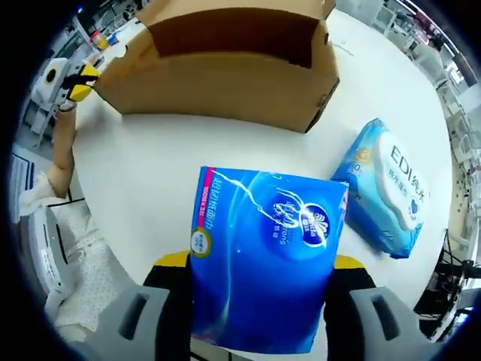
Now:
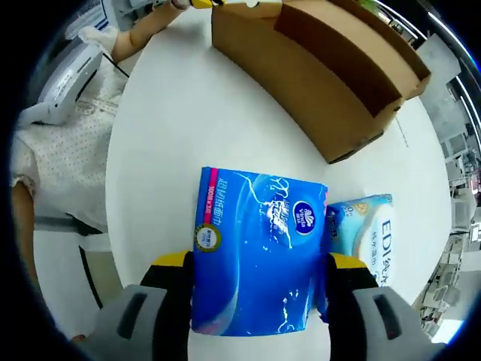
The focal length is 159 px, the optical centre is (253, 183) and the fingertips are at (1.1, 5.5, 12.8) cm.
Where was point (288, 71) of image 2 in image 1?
[202, 83]
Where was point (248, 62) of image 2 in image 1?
[161, 104]
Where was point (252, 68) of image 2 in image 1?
[169, 107]
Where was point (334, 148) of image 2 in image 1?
[300, 117]
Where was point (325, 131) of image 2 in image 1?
[280, 108]
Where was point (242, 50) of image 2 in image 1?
[148, 100]
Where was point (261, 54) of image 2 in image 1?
[165, 90]
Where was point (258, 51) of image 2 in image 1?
[161, 87]
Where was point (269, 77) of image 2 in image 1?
[189, 103]
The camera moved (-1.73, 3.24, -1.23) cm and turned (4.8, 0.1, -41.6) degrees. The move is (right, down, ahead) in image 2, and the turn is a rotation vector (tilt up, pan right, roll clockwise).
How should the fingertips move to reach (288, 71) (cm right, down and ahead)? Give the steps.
Match in image 1: (202, 83)
Lens distortion: too large to triangulate
Depth by eye ≈ 13.7 cm
Right of the camera ≈ 3.8 cm
Down from the camera ≈ -12.1 cm
Offset = (right, down, depth) - fingertips = (3.8, -12.1, 13.7) - (1.1, 5.5, 12.8) = (2.7, -17.6, 0.9) cm
Between the fingers? no
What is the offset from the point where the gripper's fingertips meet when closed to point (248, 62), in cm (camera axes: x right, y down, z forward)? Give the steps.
Match in image 1: (161, 104)
Lens distortion: too large to triangulate
Depth by eye ≈ 17.3 cm
Right of the camera ≈ -0.7 cm
Down from the camera ≈ -16.9 cm
Offset = (right, down, depth) - fingertips = (-0.7, -16.9, 17.3) - (1.1, 5.5, 12.8) = (-1.8, -22.4, 4.5) cm
Between the fingers? no
